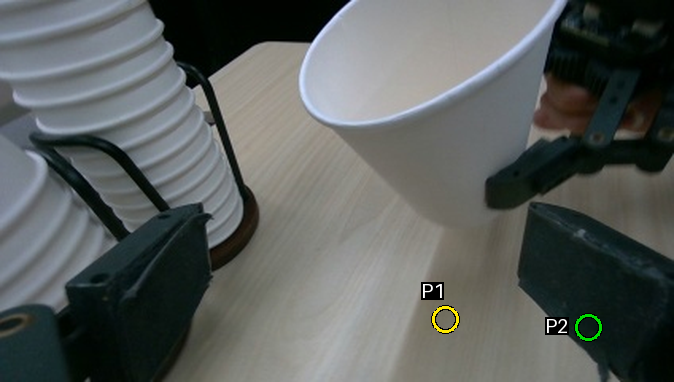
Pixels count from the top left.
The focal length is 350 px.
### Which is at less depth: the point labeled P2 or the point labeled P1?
point labeled P2

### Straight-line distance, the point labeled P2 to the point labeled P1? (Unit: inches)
6.4

